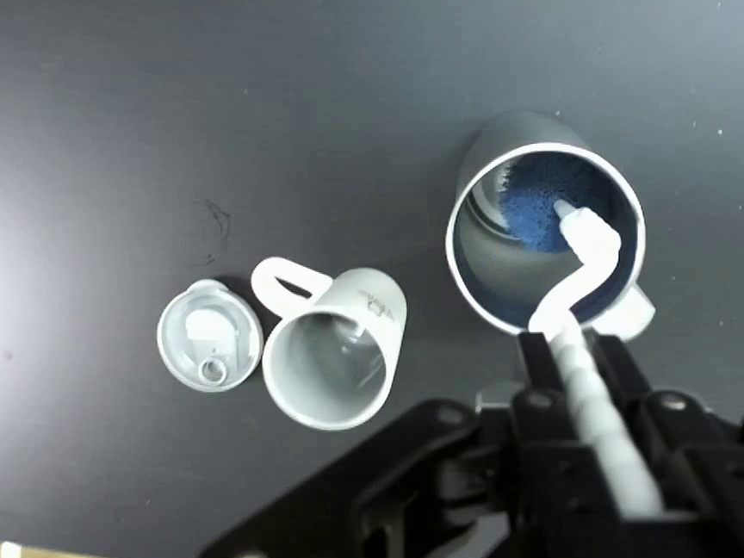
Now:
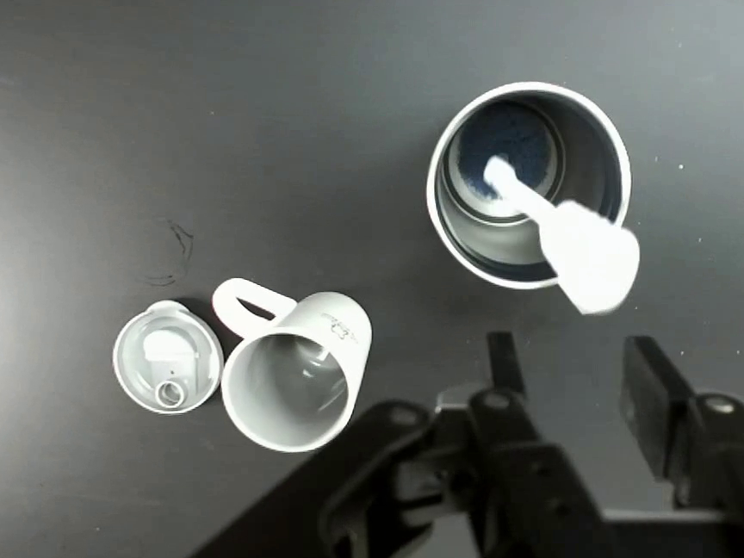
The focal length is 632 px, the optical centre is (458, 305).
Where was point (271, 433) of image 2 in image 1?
[310, 410]
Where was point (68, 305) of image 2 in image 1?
[113, 286]
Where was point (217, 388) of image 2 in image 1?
[258, 366]
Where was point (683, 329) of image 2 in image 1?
[723, 301]
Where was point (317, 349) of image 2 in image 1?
[354, 326]
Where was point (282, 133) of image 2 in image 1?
[315, 111]
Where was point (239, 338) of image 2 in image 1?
[278, 318]
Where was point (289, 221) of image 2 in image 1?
[324, 200]
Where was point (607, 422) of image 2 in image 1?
hidden
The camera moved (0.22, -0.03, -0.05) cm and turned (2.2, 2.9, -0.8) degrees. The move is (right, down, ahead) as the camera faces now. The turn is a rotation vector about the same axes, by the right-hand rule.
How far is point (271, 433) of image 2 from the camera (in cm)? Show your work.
In image 1: (310, 410)
Lens distortion: small
With the camera's turn undone = (310, 410) rotated by (-2.2, -2.9, 0.8) degrees = (273, 434)
Shift in x = 273 - 271 = 2 px, too small to triangulate
Depth ≈ 42.5 cm
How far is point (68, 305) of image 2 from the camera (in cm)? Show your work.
In image 1: (113, 286)
Lens distortion: small
With the camera's turn undone = (113, 286) rotated by (-2.2, -2.9, 0.8) degrees = (71, 305)
Shift in x = 71 - 68 = 3 px, too small to triangulate
Depth ≈ 52.5 cm
